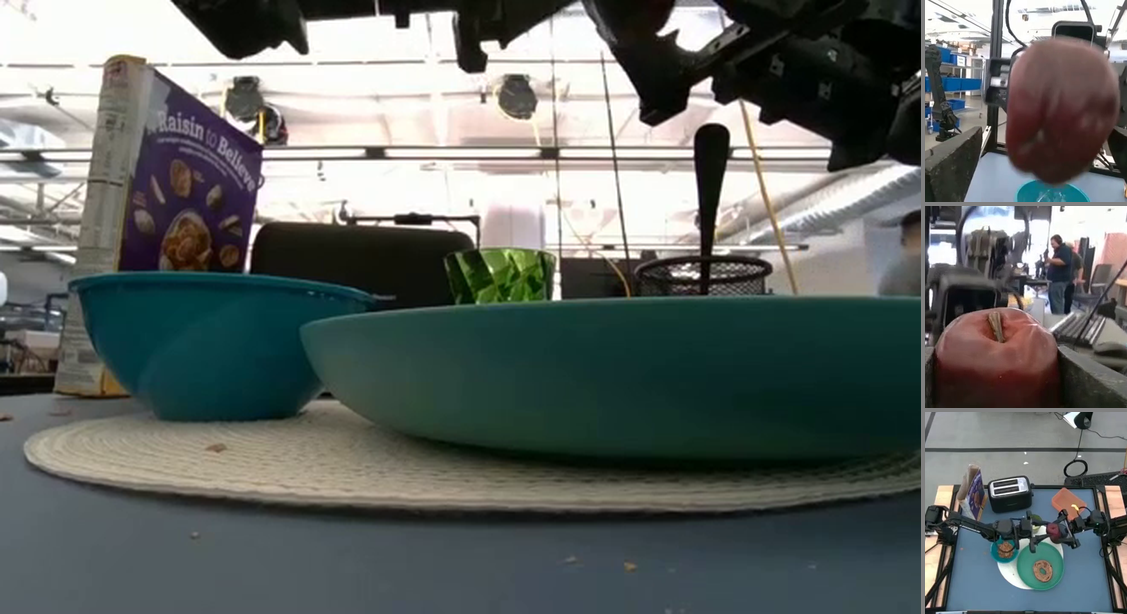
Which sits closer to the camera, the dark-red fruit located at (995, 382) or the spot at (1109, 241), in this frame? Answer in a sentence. Pretty sure it's the dark-red fruit located at (995, 382).
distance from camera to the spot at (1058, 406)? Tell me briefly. Approximately 10.0 cm.
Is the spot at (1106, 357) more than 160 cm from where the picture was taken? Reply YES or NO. NO
